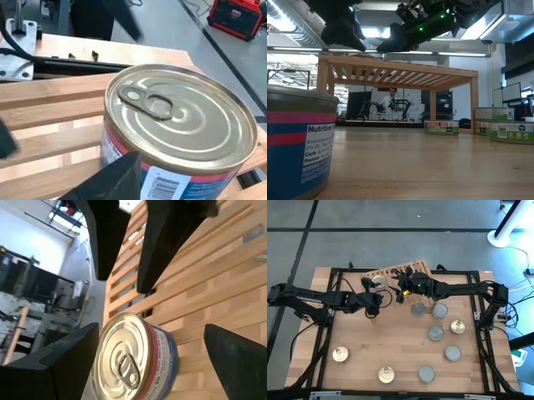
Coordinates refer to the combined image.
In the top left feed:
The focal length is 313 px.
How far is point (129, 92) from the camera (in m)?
0.164
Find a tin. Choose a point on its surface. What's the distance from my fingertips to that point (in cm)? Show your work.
Where the fingertips would meet: pixel (204, 169), depth ≈ 10.9 cm
Tin: pixel (180, 140), depth ≈ 14.9 cm
Forward = object depth − fingertip depth = 14.9 − 10.9 = 4.0 cm
Right of the fingertips ≈ -0.8 cm
Down from the fingertips ≈ -0.7 cm
Distance = √(forward² + right² + down²) = √(4.0² + (-0.8)² + (-0.7)²) = 4.1 cm
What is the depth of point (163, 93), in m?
0.170
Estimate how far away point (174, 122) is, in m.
0.157
